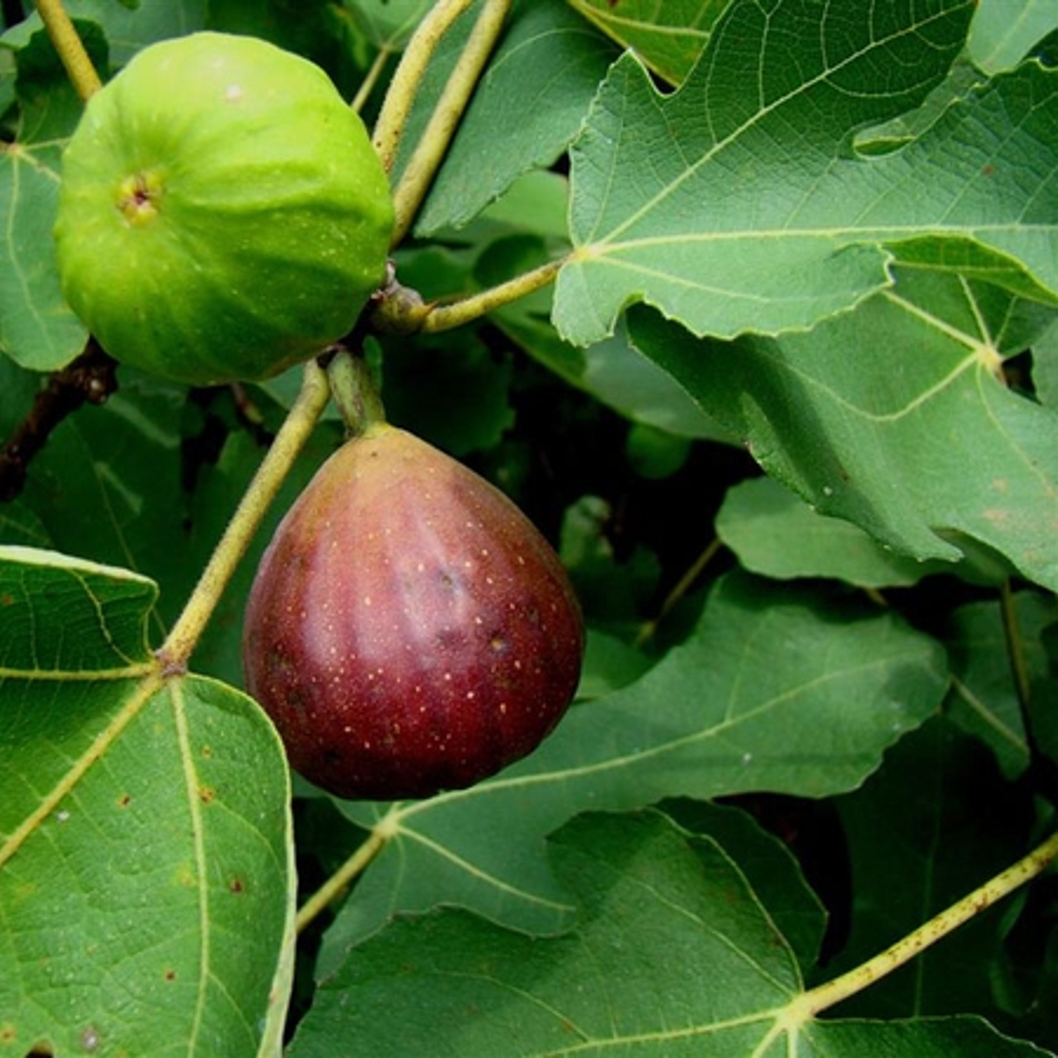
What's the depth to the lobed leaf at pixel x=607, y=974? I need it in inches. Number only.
12.9
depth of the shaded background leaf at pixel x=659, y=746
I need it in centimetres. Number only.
38.0
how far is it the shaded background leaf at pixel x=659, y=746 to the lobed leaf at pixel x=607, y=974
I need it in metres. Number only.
0.060
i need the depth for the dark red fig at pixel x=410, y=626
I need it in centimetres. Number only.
29.4
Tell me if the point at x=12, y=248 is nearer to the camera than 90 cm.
yes
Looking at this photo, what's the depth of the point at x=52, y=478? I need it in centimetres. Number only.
39.7
